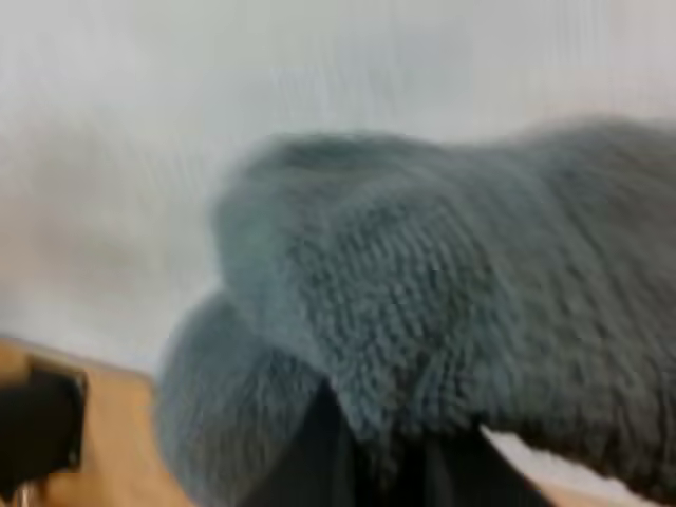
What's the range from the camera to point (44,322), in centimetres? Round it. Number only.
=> 59
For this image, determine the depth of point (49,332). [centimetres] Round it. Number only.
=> 58
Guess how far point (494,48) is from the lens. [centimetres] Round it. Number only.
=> 40
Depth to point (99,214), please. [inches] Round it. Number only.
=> 22
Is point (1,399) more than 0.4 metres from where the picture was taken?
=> Yes.
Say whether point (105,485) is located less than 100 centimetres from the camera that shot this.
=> Yes.
